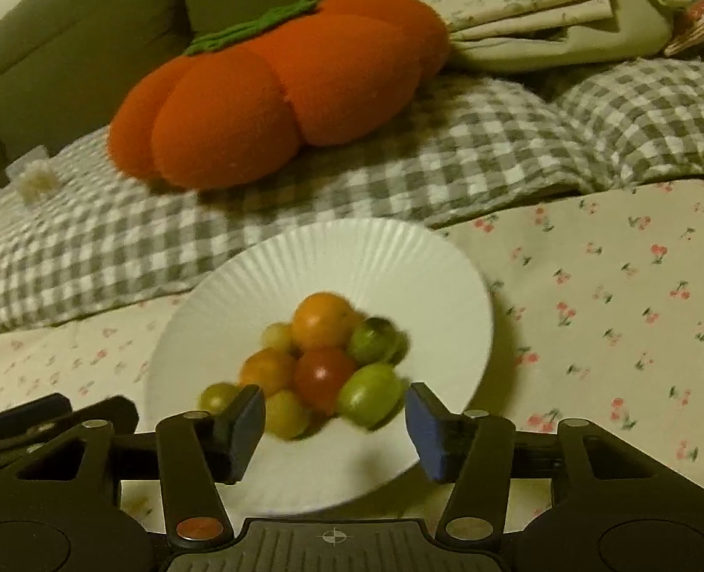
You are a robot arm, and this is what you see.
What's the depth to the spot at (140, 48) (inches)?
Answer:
About 29.2 inches.
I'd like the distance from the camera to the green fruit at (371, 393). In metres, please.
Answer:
About 0.219 metres.
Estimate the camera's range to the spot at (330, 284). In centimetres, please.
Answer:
About 31.4 centimetres.
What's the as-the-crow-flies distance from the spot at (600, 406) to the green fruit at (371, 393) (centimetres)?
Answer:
About 12.1 centimetres.
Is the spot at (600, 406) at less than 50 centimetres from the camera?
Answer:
Yes.
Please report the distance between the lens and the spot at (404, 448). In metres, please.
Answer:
About 0.197 metres.
